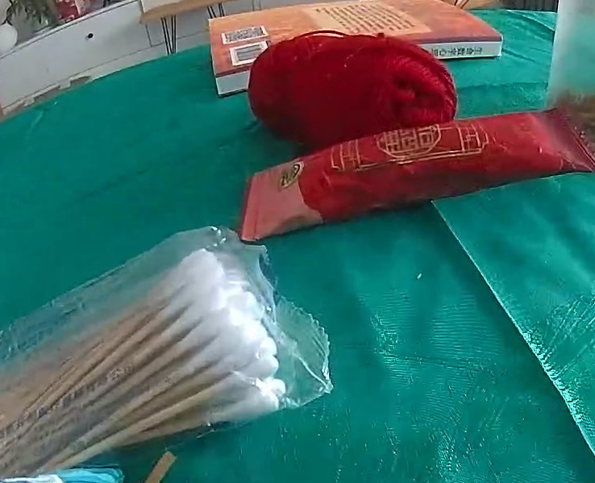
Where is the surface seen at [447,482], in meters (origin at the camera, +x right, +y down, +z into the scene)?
(0.034, 0.056, 0.102)

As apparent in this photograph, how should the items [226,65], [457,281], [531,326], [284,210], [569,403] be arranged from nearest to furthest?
[569,403], [531,326], [457,281], [284,210], [226,65]

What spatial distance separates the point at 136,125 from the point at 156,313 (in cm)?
23.0

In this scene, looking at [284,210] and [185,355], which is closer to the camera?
[185,355]

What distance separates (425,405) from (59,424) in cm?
9.5

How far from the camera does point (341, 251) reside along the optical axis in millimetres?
175

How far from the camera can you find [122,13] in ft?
7.52

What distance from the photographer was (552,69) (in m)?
0.22

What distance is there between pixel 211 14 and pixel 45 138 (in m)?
2.30

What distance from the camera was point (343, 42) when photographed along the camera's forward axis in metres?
0.20

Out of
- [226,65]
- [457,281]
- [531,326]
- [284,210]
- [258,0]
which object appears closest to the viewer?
[531,326]

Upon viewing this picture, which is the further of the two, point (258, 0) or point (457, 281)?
point (258, 0)

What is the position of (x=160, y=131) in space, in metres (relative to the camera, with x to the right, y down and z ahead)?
(-0.085, -0.071, 0.297)

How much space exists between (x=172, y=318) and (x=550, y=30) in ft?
1.46

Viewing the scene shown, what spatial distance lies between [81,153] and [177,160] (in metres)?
0.09

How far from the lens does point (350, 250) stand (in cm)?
17.4

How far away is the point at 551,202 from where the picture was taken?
183 mm

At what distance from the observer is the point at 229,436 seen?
0.404 ft

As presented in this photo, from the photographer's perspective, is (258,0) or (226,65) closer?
(226,65)

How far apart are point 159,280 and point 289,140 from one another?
0.14m

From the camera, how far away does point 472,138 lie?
0.538 feet

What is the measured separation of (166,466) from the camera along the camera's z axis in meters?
0.12

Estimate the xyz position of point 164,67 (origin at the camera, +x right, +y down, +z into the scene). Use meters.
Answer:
(-0.125, -0.163, 0.426)
